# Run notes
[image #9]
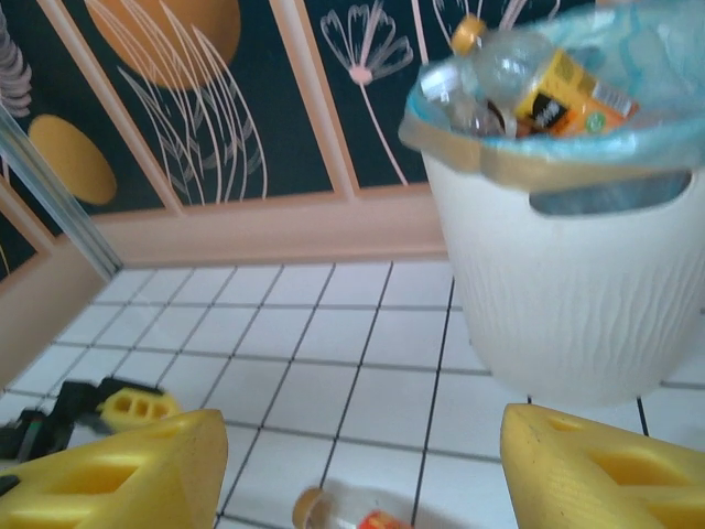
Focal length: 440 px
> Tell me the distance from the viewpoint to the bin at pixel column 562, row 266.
About 0.306 m.
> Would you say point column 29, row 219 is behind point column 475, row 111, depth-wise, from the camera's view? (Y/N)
Y.
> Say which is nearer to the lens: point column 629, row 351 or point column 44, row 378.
Point column 629, row 351.
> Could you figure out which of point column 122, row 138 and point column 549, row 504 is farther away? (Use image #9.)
Point column 122, row 138.
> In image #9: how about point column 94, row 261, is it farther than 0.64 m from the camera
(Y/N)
Y.
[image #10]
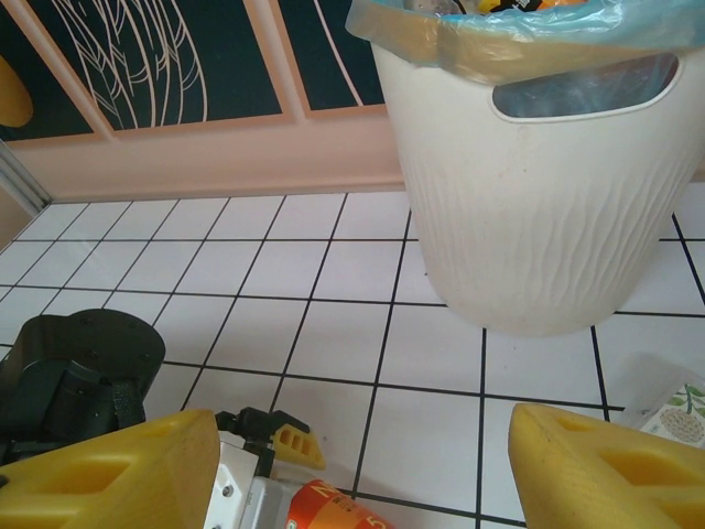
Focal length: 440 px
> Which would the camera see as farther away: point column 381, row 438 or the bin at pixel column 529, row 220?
Point column 381, row 438.
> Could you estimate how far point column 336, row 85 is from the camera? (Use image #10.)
About 0.566 m.
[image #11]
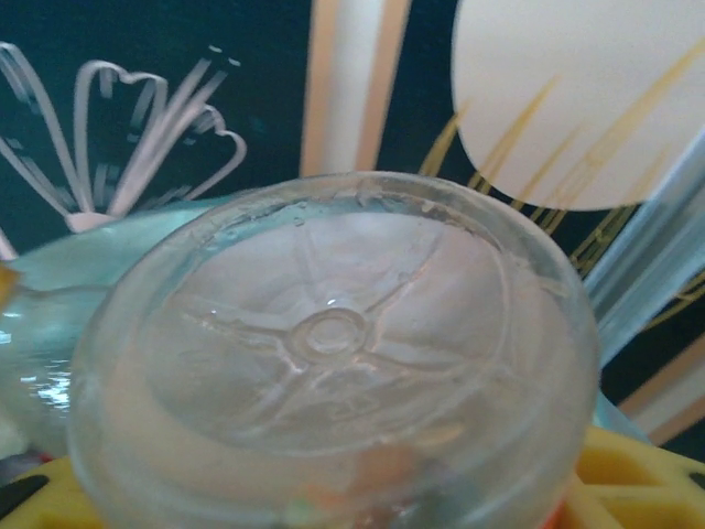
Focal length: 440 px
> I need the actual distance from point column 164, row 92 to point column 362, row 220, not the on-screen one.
About 0.152 m.
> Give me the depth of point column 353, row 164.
About 0.256 m.
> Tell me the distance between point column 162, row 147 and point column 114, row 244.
About 0.067 m.
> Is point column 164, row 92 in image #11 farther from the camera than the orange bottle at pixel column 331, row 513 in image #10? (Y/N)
N.
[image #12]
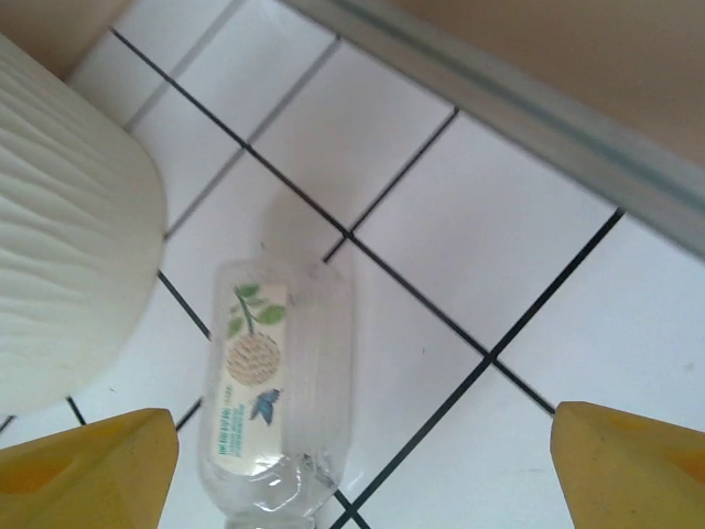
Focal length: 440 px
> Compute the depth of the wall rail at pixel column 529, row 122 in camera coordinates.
About 0.235 m.
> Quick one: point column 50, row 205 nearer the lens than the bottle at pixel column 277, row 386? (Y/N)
N.
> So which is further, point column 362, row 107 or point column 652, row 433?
Point column 362, row 107.
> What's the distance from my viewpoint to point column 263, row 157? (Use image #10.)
About 0.679 m.
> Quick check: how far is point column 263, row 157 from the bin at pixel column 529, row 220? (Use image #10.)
About 0.481 m.
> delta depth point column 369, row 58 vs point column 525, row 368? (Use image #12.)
About 0.073 m.
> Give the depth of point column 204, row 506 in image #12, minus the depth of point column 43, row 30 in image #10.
-0.365 m.
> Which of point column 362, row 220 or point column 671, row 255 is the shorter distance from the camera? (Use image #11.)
Point column 362, row 220.
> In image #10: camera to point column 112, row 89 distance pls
About 0.647 m.
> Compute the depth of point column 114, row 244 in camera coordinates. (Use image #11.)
About 0.190 m.
